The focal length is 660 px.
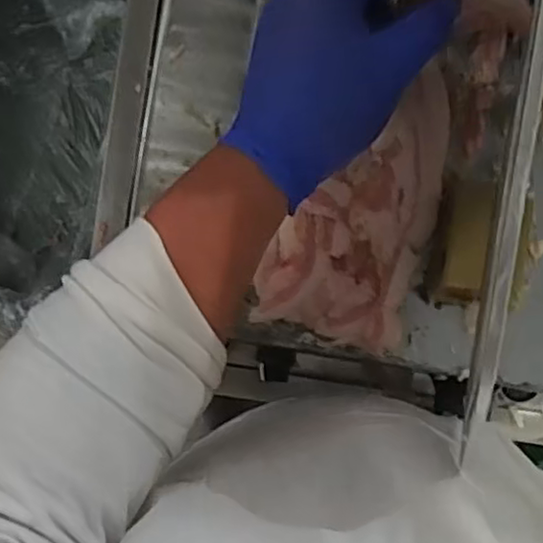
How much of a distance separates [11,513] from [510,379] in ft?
1.068

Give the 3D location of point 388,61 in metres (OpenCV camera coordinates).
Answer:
(0.057, -0.101, 0.346)

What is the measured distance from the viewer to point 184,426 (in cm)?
32.0

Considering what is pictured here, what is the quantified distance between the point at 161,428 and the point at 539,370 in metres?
0.269

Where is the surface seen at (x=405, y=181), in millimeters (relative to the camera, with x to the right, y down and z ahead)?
(83, -54, 433)

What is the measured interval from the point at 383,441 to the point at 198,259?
137 mm

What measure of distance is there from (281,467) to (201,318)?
91 millimetres

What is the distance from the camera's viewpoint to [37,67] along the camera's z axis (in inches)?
36.85

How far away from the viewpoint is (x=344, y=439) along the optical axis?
1.171 ft

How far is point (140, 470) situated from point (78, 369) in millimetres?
60

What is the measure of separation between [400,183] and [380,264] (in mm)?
52

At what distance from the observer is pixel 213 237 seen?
31.5 centimetres

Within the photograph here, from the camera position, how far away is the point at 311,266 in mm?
439

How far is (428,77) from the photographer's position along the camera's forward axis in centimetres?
46.1

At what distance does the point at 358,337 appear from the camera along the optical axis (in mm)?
449

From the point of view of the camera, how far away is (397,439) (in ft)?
1.131

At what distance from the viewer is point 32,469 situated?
0.271m

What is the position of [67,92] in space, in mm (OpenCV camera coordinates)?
(-283, -241, 939)
